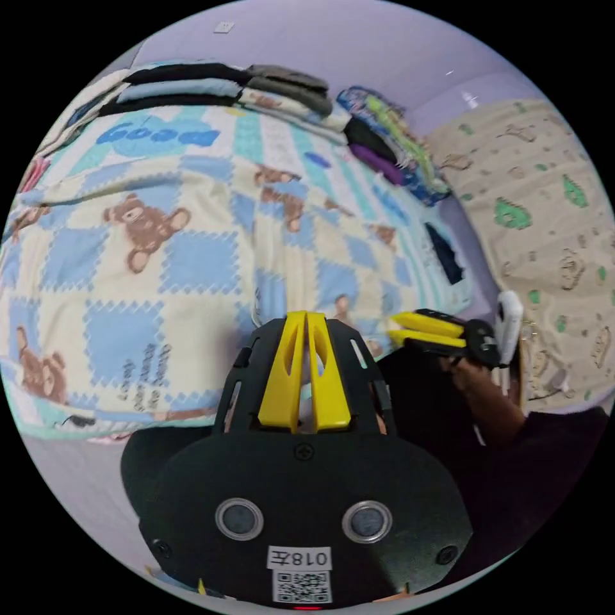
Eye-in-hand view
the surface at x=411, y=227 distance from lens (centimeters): 64.4
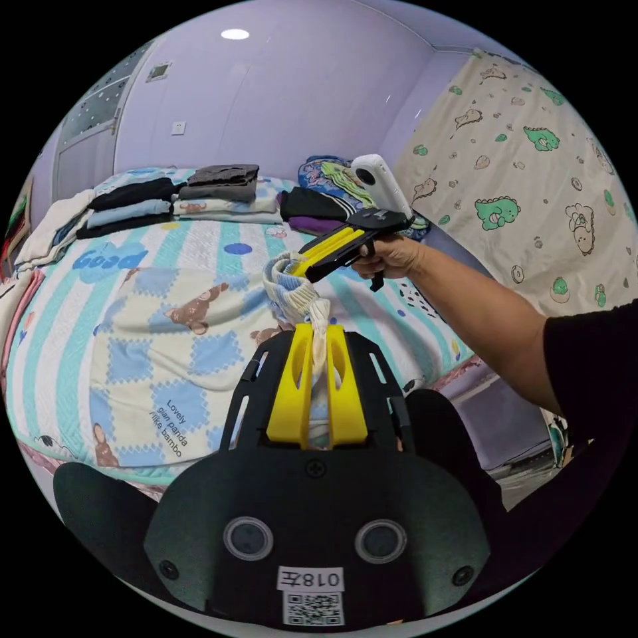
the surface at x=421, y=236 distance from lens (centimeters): 111.3
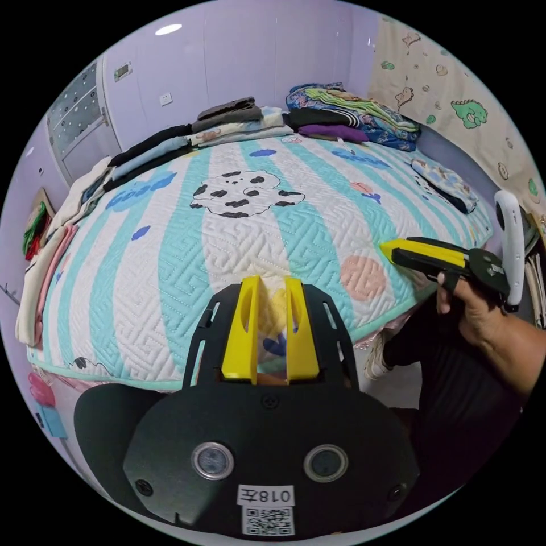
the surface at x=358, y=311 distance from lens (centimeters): 15.1
